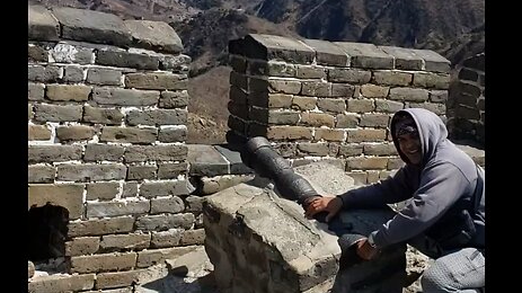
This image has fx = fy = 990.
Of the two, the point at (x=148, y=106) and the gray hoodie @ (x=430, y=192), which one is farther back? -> the point at (x=148, y=106)
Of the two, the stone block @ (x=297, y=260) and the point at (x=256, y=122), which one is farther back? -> the point at (x=256, y=122)
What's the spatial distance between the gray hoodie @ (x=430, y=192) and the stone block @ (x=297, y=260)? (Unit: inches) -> 27.1 in
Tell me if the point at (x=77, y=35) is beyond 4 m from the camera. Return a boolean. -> true
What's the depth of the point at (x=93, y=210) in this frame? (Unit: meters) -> 5.188 m
